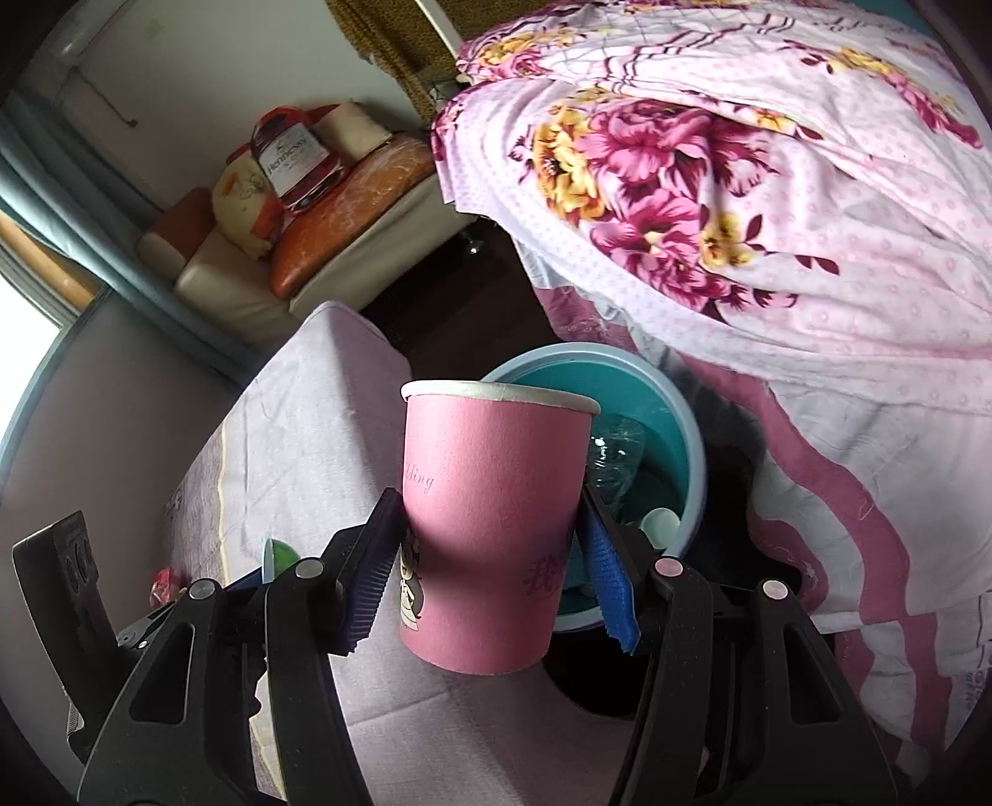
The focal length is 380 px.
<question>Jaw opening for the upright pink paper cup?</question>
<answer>47 mm, roughly.</answer>
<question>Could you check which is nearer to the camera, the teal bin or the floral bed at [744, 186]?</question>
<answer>I'd say the floral bed.</answer>
